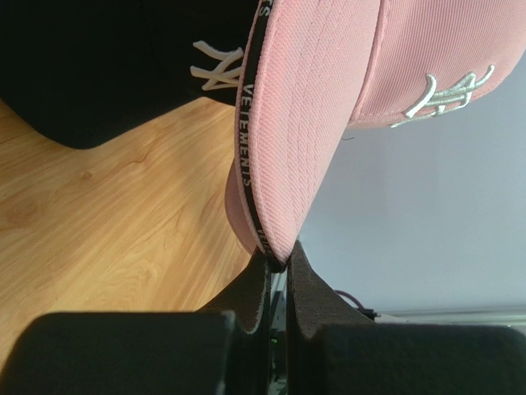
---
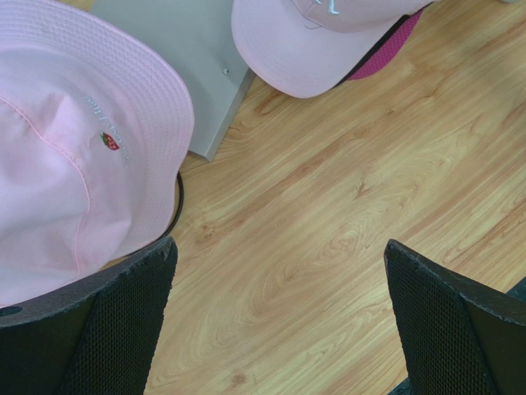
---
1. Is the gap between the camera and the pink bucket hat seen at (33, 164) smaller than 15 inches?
yes
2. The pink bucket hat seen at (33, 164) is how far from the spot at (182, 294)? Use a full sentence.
In the real scene, the spot at (182, 294) and the pink bucket hat seen at (33, 164) are separated by 9.8 inches, point to point.
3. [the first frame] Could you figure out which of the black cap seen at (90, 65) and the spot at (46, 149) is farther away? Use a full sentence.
Between the black cap seen at (90, 65) and the spot at (46, 149), the greater distance from the camera belongs to the spot at (46, 149).
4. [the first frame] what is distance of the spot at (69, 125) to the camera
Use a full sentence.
The spot at (69, 125) sits 7.9 inches from the camera.
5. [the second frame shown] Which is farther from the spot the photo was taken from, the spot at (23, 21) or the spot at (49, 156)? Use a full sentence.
Given the spot at (23, 21) and the spot at (49, 156), the farther one from the lens is the spot at (23, 21).
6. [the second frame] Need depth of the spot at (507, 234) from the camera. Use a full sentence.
By my estimate, the spot at (507, 234) is 16.6 inches from the camera.
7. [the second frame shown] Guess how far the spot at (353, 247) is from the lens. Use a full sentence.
The z-distance from the camera to the spot at (353, 247) is 16.7 inches.
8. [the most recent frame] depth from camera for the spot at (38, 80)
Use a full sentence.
The camera is separated from the spot at (38, 80) by 8.8 inches.
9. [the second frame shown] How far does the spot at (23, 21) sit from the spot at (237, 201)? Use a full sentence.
The spot at (23, 21) lies at a distance from the spot at (237, 201) of about 10.2 inches.
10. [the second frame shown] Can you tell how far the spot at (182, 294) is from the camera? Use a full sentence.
The spot at (182, 294) appears at a camera distance of 16.5 inches.
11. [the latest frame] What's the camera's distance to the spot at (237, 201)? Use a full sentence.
The camera sees the spot at (237, 201) at a depth of 17.2 inches.
